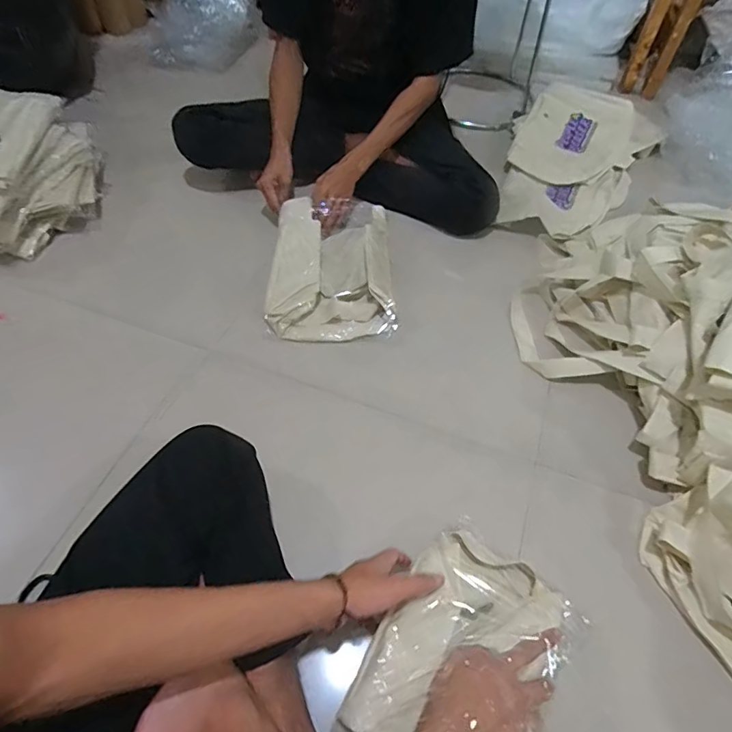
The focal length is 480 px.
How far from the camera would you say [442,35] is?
101.5cm

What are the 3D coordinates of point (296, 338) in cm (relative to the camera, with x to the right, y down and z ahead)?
(-12.5, -5.0, 86.3)

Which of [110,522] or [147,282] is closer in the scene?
[110,522]

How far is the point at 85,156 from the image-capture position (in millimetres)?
1012

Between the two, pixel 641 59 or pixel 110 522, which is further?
pixel 641 59

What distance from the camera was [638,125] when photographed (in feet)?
3.880

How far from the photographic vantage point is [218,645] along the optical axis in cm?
42.0

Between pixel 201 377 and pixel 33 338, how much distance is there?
37.7cm

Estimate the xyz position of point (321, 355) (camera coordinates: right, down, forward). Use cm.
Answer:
(-7.9, -1.9, 85.1)

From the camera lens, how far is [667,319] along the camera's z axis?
0.764 metres

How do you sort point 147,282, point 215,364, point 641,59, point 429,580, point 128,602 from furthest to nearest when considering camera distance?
point 641,59 → point 147,282 → point 215,364 → point 429,580 → point 128,602

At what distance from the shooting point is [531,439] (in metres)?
0.747

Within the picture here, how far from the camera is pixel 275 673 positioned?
1.737 ft

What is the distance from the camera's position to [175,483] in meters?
0.592

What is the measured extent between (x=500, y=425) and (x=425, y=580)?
0.982 ft

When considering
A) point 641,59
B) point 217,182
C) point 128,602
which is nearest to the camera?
point 128,602

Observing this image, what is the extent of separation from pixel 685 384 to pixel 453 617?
477 mm

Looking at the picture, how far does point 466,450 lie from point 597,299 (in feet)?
1.329

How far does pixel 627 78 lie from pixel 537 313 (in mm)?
975

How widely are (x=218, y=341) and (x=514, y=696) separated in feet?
2.256

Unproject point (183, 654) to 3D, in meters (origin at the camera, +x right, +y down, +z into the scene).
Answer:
(-0.154, 0.244, 0.403)

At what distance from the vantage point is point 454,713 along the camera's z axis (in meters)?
0.429

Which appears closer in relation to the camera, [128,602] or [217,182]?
[128,602]
